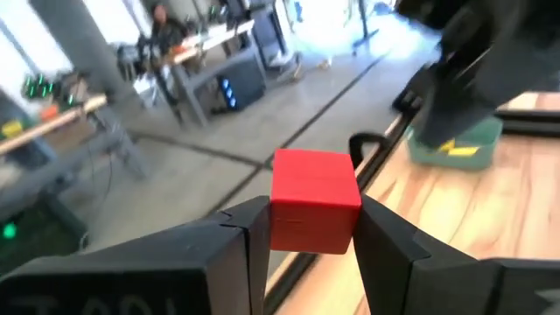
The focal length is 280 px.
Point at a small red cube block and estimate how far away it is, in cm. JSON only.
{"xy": [316, 200], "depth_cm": 9.7}
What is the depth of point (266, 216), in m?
0.090
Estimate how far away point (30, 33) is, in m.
3.765
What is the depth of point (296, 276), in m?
0.438
